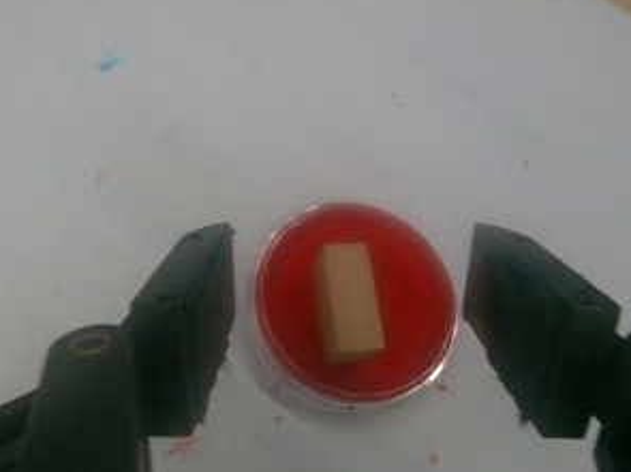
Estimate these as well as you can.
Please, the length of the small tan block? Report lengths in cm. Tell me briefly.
It's about 3.7 centimeters long.

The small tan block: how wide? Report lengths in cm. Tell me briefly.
Probably around 1.9 centimeters.

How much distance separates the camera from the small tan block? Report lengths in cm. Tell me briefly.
14.7 centimeters or so.

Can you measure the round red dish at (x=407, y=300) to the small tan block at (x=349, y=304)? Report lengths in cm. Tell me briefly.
3.7 centimeters or so.

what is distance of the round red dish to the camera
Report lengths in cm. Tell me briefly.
It's 17.5 centimeters away.

